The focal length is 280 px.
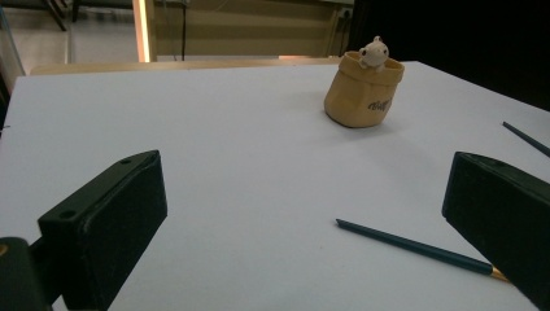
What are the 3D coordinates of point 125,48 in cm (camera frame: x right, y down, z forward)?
(-129.2, -92.4, 241.1)

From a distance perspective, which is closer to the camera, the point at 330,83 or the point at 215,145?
the point at 215,145

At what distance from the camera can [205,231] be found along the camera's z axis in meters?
0.191

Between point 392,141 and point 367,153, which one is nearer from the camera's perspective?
point 367,153

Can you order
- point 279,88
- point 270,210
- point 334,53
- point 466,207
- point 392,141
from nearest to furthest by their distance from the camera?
point 466,207
point 270,210
point 392,141
point 279,88
point 334,53

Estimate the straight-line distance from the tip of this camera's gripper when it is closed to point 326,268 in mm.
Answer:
102

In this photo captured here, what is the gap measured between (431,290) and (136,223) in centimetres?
18.6

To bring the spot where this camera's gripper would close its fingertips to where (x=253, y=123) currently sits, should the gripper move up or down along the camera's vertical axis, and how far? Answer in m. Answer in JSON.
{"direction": "up", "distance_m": 0.038}

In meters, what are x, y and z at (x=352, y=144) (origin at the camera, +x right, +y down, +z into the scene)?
(0.087, -0.013, 0.320)

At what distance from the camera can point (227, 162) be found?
25.6 cm

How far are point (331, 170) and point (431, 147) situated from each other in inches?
6.20

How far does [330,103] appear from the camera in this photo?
0.355 metres

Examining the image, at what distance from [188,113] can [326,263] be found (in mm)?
223

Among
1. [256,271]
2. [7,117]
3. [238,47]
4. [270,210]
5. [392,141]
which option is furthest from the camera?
[238,47]

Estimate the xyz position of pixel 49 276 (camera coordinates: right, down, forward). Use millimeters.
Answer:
(-43, 23, 54)

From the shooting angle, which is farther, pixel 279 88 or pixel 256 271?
pixel 279 88

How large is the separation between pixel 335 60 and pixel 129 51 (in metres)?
2.281

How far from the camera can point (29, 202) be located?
187 mm

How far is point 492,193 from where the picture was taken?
75mm

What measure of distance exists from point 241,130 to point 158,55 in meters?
1.371

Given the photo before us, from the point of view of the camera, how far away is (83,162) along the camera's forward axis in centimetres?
22.6

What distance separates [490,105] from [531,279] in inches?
22.44

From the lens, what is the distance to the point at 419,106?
0.454 m

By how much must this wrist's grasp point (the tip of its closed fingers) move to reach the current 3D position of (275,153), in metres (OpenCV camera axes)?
(-0.009, -0.004, 0.169)

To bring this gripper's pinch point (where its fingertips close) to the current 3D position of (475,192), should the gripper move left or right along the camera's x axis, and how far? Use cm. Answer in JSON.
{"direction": "right", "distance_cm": 4.8}

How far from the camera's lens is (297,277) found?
0.173 m

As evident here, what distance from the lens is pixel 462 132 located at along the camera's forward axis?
39.7 cm
